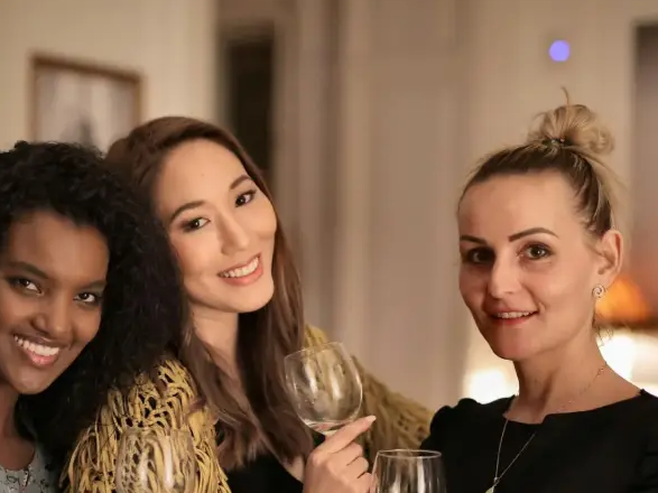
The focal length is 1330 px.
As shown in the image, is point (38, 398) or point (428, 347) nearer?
point (38, 398)

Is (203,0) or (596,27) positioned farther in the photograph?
(596,27)

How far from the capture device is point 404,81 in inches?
255

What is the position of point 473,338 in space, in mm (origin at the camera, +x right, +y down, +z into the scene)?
(661, 425, 6157)

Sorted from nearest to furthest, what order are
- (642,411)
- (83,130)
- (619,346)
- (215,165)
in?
(642,411) → (215,165) → (83,130) → (619,346)

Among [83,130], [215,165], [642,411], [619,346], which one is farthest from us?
[619,346]

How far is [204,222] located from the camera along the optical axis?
2198 millimetres

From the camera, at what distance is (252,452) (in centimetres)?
214

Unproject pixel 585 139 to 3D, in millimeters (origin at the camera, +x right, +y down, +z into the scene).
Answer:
(361, -151, 1913)

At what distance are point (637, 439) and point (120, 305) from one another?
73 centimetres

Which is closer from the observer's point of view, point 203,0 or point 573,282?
point 573,282

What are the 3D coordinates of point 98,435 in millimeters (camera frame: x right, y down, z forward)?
(-329, 270, 1879)

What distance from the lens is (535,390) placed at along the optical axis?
1894 millimetres

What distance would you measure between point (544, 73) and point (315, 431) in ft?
13.8

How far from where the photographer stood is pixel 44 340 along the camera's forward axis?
1704mm

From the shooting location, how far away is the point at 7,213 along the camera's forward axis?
172 cm

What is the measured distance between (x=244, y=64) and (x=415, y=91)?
1179 mm

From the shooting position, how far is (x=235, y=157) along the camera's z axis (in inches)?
90.0

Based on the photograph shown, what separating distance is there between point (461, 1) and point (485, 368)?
170cm

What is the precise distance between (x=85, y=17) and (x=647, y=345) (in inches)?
110

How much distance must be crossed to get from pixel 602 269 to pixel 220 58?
553cm

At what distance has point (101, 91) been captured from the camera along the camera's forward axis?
14.8 feet

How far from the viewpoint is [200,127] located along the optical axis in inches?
88.8
